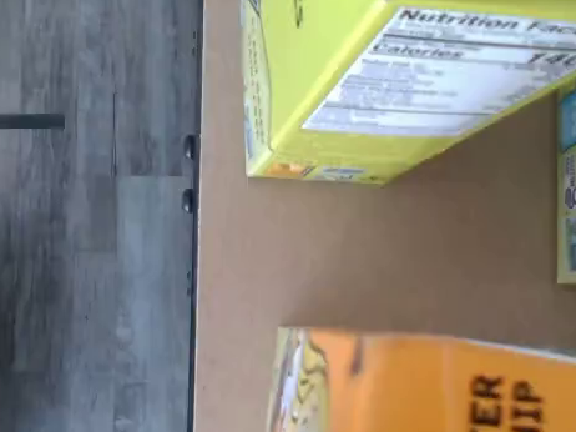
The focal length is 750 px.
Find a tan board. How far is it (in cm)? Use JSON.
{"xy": [364, 259], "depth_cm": 25.9}
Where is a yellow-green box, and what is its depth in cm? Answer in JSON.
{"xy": [402, 34], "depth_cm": 12.6}
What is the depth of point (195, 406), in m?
0.249
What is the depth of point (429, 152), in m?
0.211
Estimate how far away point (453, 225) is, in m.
0.263
